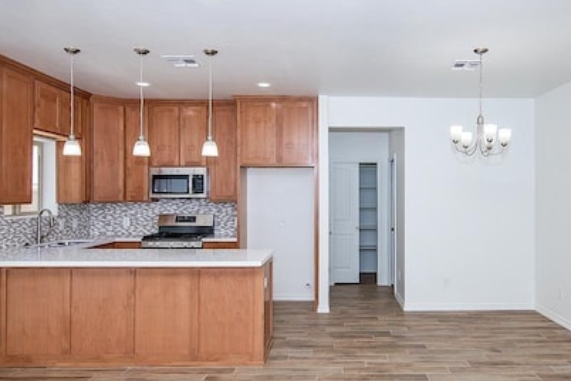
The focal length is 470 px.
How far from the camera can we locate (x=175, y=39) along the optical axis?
12.7 ft

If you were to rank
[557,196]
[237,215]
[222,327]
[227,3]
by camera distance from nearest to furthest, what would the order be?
1. [227,3]
2. [222,327]
3. [557,196]
4. [237,215]

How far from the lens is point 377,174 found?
7.83m

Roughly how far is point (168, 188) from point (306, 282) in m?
2.24

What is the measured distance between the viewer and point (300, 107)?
231 inches

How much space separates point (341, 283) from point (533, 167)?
11.7 ft

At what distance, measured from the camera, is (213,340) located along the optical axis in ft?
13.6

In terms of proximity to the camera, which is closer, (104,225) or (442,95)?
(442,95)

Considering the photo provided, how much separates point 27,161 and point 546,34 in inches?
189

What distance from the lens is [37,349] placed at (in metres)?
4.28

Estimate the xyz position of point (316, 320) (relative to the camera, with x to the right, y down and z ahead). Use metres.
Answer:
(0.37, 1.53, 5.50)

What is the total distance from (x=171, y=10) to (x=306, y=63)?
1.49 m

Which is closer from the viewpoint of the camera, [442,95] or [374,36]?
[374,36]

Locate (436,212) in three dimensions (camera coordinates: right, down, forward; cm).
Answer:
(195, 28, 582)

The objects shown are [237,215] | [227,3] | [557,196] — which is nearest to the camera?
[227,3]

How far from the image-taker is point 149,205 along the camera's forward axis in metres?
6.66

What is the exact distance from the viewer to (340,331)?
16.5 ft

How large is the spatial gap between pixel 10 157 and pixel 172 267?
1921 millimetres

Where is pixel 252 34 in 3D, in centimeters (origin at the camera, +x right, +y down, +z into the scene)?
(-24, -120, 368)

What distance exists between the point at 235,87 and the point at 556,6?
349 centimetres

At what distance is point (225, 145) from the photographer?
6.22 meters

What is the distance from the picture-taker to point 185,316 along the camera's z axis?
4177 millimetres
